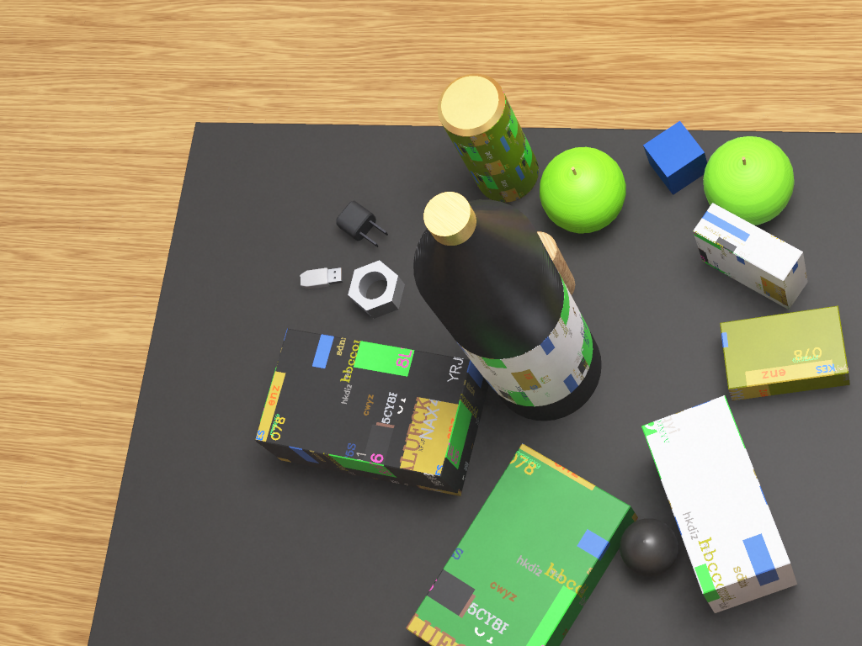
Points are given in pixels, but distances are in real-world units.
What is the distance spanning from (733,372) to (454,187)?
295 millimetres

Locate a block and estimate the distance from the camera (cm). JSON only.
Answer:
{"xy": [676, 157], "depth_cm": 130.3}

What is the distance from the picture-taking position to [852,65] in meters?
2.06

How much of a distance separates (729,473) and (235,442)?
0.42m

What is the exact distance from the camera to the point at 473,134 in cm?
124.9

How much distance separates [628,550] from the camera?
3.956 ft

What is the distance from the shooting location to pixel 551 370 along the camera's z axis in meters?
1.20

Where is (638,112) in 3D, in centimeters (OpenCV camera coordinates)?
(26.6, -27.0, 212.0)

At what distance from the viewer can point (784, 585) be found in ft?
3.91

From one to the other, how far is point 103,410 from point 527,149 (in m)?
1.03

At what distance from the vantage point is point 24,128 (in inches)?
93.30

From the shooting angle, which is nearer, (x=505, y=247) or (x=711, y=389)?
(x=505, y=247)

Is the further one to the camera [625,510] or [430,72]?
[430,72]

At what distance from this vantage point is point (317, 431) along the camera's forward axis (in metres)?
1.28

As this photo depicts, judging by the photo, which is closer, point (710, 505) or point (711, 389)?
point (710, 505)

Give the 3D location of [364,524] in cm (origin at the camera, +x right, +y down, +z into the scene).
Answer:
(-5.3, 15.9, 130.7)

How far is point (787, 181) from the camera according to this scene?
1.26 meters

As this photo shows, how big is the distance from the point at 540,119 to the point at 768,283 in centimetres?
94.4
